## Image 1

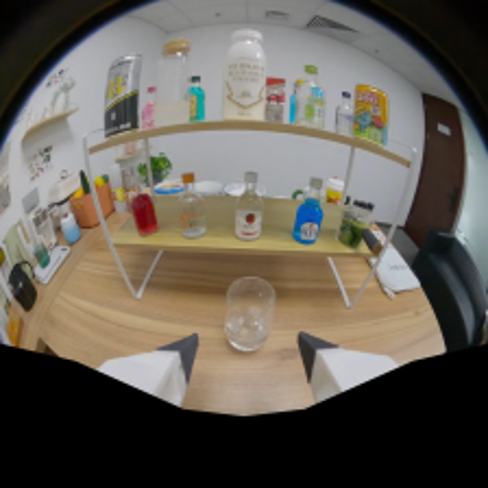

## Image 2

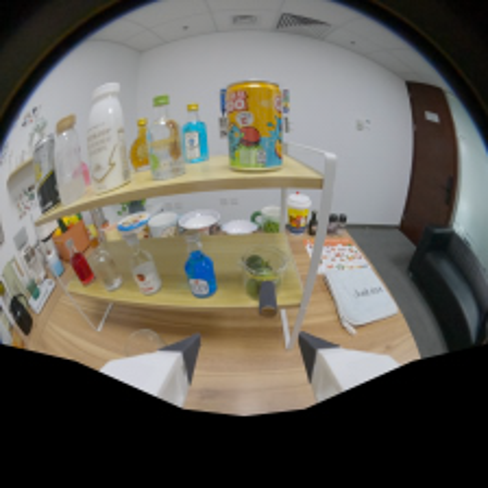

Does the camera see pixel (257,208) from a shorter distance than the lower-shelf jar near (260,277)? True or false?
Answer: False.
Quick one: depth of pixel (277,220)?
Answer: Approx. 651mm.
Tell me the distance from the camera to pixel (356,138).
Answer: Approx. 1619mm.
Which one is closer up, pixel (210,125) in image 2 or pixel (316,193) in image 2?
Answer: Pixel (210,125) in image 2.
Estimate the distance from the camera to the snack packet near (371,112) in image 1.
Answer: Approx. 155mm.
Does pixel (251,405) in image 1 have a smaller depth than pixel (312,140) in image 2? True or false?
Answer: True.
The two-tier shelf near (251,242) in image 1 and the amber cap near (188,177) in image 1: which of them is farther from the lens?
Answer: The two-tier shelf.
